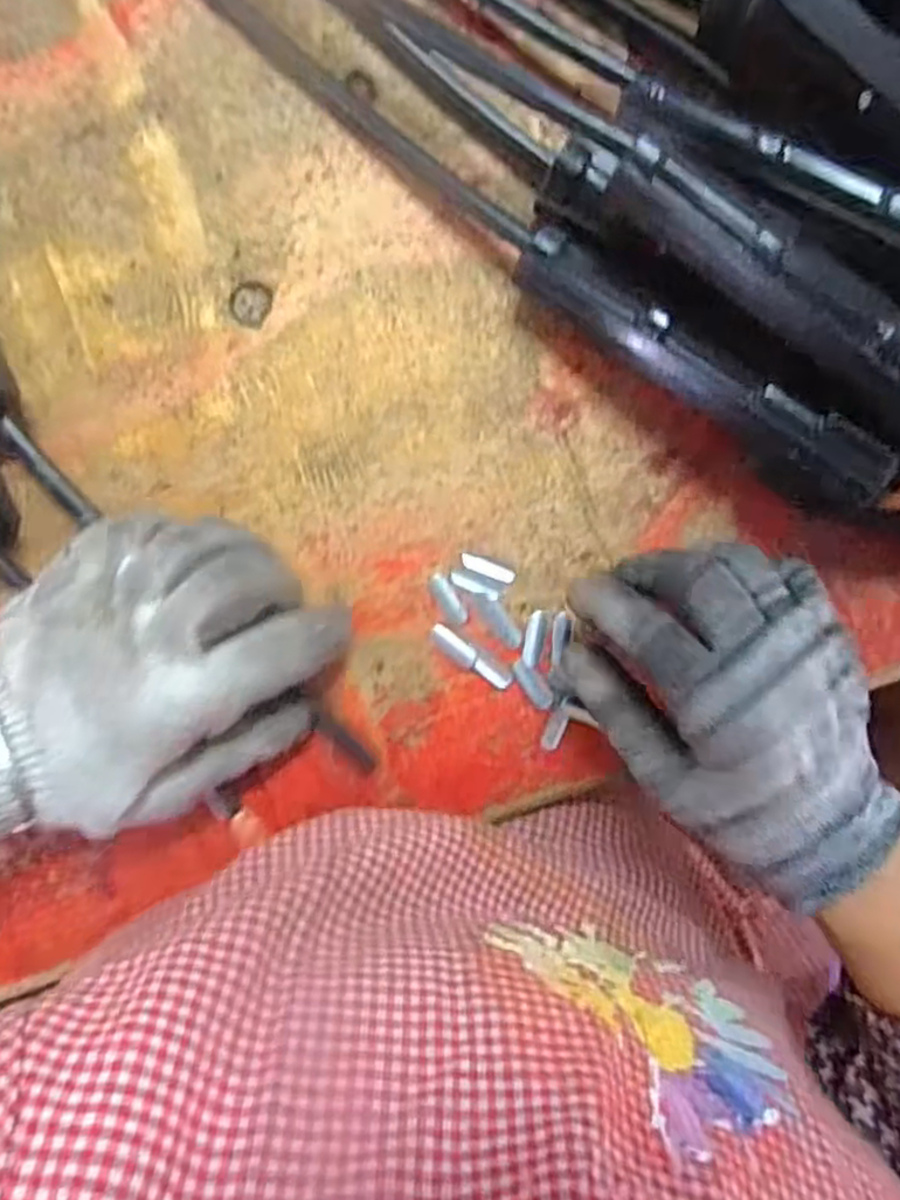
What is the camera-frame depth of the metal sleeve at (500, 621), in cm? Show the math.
Opposite edges: (484, 598), (516, 650)
True size parallel to the image plane ≈ 2.5 cm
Size in pixels = √((516 − 484)² + (650 − 598)²) = 61 px
Focal length ≈ 820 px
Depth = focal length × true size / size in pixels = 820 × 2.5 / 61 = 33.6 cm
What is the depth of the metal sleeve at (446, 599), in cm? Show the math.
Opposite edges: (432, 575), (462, 625)
True size parallel to the image plane ≈ 2.4 cm
Size in pixels = √((462 − 432)² + (625 − 575)²) = 58 px
Depth = focal length × true size / size in pixels = 820 × 2.4 / 58 = 33.9 cm
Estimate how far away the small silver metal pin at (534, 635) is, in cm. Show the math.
Opposite edges: (540, 610), (529, 668)
True size parallel to the image plane ≈ 2.5 cm
Size in pixels = √((540 − 529)² + (668 − 610)²) = 59 px
Depth = focal length × true size / size in pixels = 820 × 2.5 / 59 = 34.7 cm
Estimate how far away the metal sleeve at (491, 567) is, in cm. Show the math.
Opposite edges: (460, 558), (515, 578)
True size parallel to the image plane ≈ 2.4 cm
Size in pixels = √((515 − 460)² + (578 − 558)²) = 59 px
Depth = focal length × true size / size in pixels = 820 × 2.4 / 59 = 33.4 cm
